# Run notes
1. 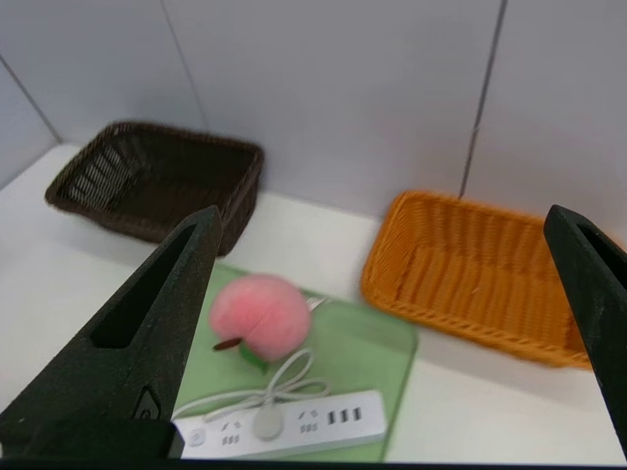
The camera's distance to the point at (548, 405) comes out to 47 centimetres.
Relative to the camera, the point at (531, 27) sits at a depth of 38 centimetres.
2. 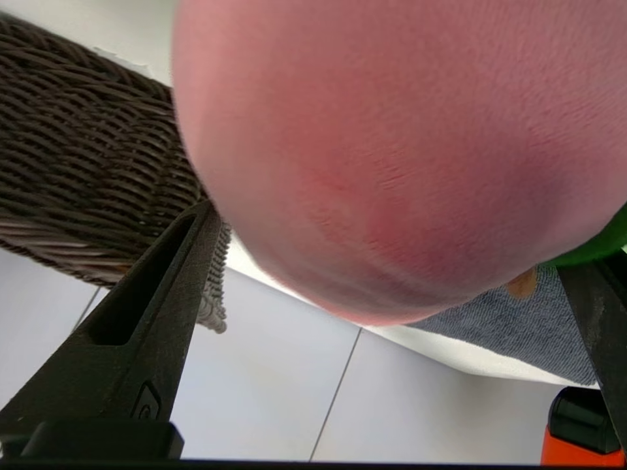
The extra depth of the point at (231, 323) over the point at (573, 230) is 61 centimetres.
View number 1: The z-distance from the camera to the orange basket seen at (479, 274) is 58 centimetres.
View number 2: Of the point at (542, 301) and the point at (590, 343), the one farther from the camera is the point at (542, 301).
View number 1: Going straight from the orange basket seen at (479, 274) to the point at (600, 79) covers 28 centimetres.
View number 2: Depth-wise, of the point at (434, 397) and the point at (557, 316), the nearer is the point at (557, 316).
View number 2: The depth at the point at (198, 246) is 10 centimetres.
